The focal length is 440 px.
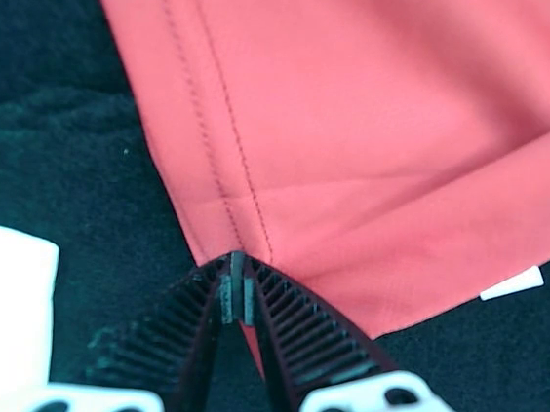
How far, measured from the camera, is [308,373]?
0.084 m

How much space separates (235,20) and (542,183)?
104 mm

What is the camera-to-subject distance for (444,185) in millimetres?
139

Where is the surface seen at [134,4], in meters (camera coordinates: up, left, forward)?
(0.055, 0.038, 0.120)

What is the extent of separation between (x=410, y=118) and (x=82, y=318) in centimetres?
12.6

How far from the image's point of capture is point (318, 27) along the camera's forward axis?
4.93 inches

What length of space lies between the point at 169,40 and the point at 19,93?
0.161 feet

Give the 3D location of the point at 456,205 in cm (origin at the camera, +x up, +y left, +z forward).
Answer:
(0.0, -5.7, 13.8)

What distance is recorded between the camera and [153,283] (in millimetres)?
149

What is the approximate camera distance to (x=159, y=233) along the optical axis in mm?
144

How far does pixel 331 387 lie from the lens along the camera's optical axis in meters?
0.081

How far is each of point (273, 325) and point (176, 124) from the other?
0.215 ft

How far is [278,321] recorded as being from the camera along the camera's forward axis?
10.0 centimetres

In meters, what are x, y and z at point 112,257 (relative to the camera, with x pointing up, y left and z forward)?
(-0.017, 0.053, 0.147)

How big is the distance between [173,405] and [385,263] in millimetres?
84

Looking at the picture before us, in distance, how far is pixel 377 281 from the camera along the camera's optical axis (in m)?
0.142

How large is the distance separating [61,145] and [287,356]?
94 millimetres

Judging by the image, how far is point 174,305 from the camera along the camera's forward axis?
0.100 meters
